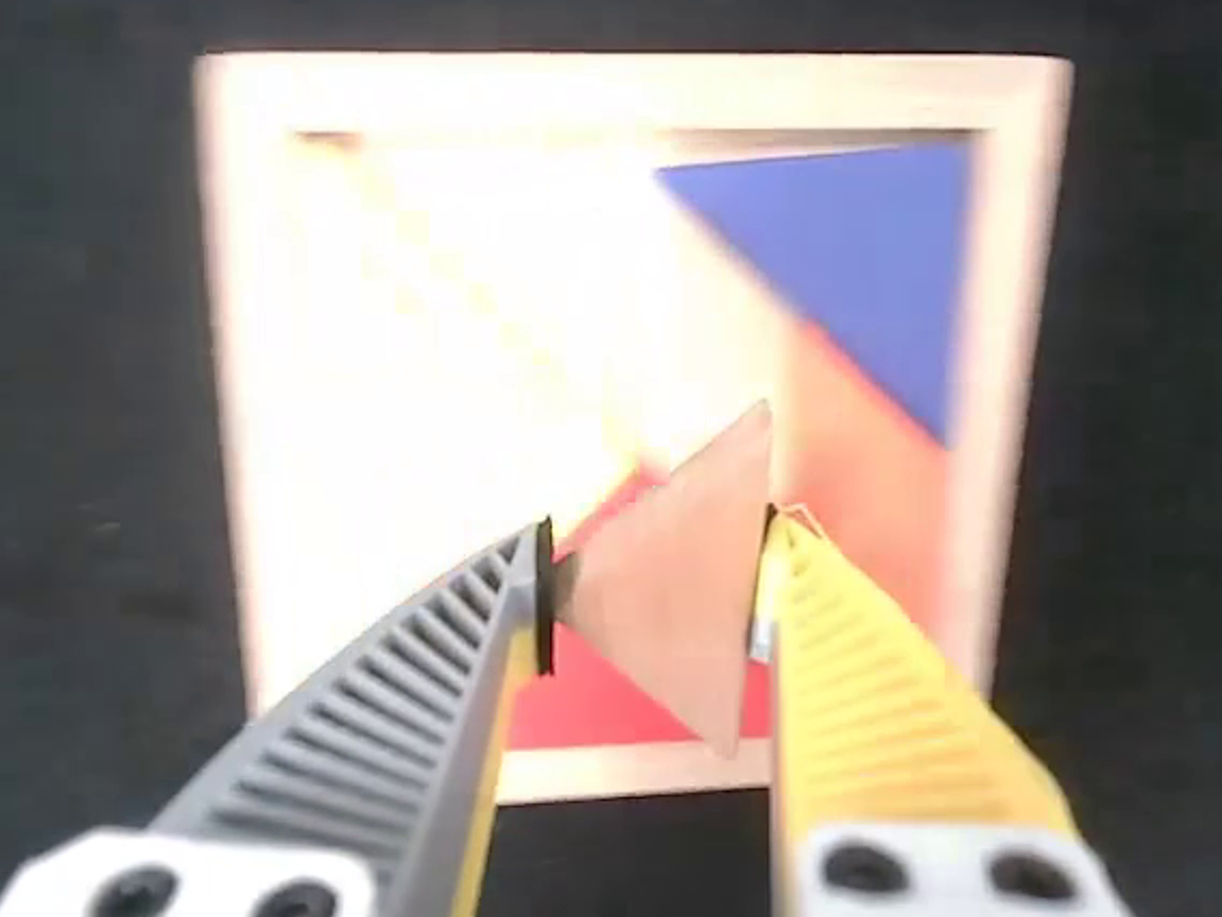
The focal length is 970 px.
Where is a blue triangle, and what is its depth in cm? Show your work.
Position in the image: (853, 233)
Edge pixels: (797, 311), (949, 144)
Span in pixels = √((949 − 797)² + (311 − 144)²) = 226 px
Actual span ≈ 3.3 cm
Depth = focal length × actual span / span in pixels = 970 × 3.3 / 226 = 14.2 cm
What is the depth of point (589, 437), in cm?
15.4
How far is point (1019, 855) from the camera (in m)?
0.074
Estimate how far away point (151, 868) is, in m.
0.072
